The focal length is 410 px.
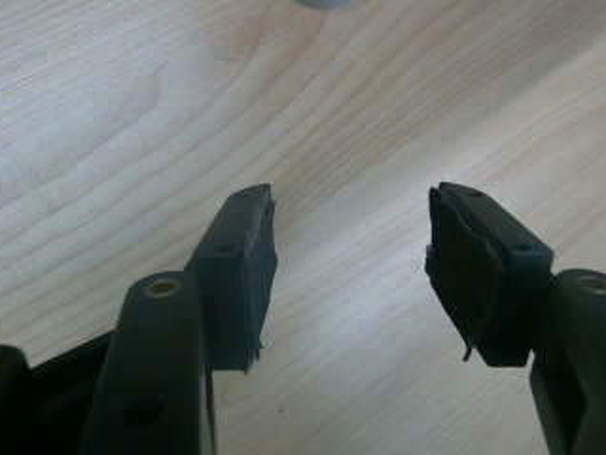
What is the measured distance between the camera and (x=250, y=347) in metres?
0.086

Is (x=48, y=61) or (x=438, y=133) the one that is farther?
(x=438, y=133)

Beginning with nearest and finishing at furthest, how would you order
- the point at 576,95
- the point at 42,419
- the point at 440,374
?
1. the point at 42,419
2. the point at 440,374
3. the point at 576,95

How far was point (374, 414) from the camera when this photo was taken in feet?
0.593

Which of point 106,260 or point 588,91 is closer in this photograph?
point 106,260

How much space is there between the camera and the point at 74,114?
169mm

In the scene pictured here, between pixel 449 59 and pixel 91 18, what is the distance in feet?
0.528

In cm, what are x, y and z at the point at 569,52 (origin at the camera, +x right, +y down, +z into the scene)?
(14.3, -9.4, 21.1)

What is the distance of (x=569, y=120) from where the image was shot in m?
0.208

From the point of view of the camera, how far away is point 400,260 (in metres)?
0.187

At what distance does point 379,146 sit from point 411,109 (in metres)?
0.025

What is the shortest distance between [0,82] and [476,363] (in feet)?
0.768

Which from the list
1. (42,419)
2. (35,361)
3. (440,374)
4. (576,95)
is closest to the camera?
(42,419)

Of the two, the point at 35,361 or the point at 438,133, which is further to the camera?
the point at 438,133

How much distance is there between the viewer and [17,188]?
16.4 cm

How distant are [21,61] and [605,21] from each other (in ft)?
0.939

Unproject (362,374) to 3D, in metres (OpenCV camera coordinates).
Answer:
(0.027, 0.065, 0.181)

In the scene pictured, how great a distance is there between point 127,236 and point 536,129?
201 mm

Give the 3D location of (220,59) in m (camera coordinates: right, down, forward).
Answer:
(-0.035, -0.073, 0.180)

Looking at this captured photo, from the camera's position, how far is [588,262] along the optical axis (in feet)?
0.670

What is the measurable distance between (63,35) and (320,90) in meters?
0.107

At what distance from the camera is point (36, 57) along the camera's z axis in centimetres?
16.8

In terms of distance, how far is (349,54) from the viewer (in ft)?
0.623
